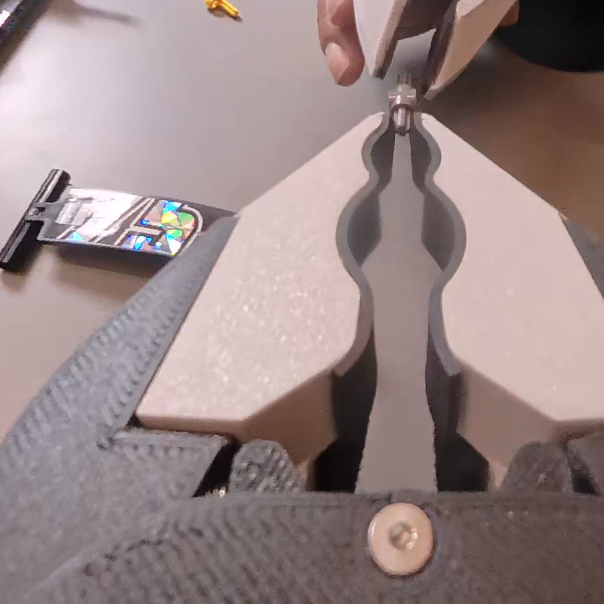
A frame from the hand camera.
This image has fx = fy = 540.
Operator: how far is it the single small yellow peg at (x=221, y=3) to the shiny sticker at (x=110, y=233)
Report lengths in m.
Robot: It comes to 0.154 m.
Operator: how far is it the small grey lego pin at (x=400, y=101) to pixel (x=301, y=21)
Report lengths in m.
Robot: It comes to 0.183 m.
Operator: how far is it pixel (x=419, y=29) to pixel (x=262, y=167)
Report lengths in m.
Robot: It comes to 0.099 m.
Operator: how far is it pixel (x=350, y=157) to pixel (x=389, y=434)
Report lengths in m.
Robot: It comes to 0.119 m.
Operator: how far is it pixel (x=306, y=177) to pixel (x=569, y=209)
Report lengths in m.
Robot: It comes to 0.204 m.
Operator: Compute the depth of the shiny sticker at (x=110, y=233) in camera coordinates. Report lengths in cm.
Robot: Depth: 20.3 cm.
